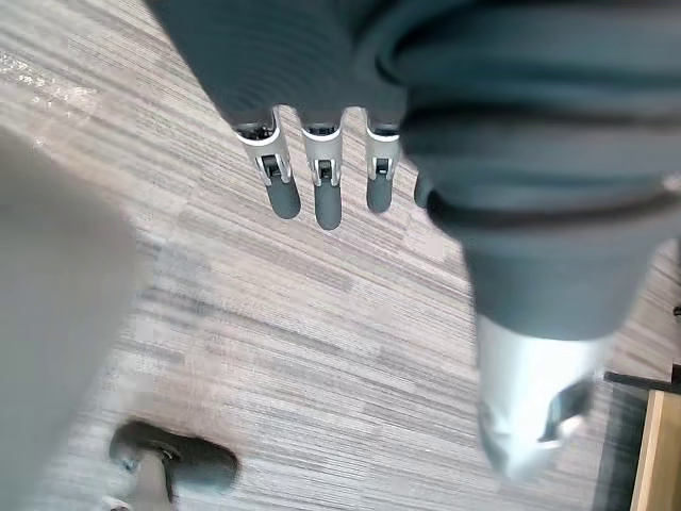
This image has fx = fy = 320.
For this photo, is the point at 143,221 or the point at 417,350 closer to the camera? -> point at 143,221
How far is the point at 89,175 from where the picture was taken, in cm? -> 45.6
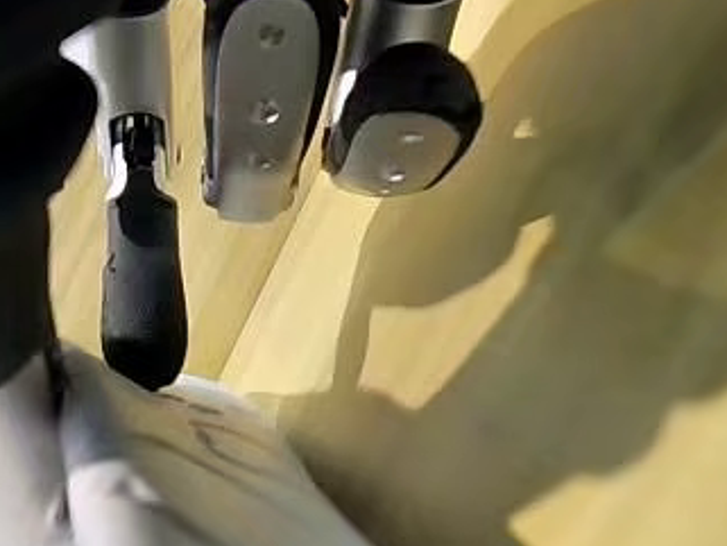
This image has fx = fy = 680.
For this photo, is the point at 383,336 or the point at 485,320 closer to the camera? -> point at 485,320
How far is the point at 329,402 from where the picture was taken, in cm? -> 16.3
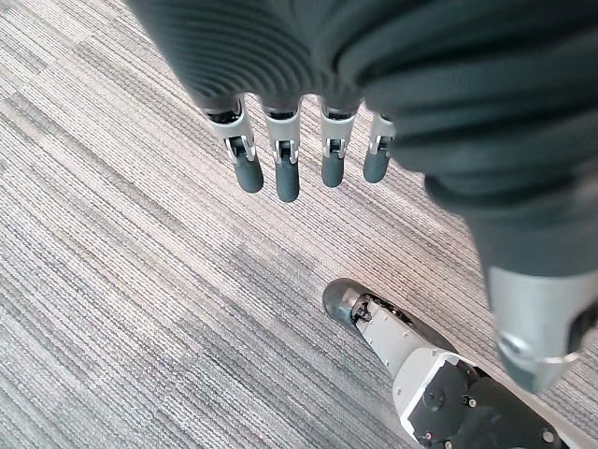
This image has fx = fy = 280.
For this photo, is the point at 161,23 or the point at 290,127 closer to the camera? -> point at 161,23
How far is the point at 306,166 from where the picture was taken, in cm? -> 47.9
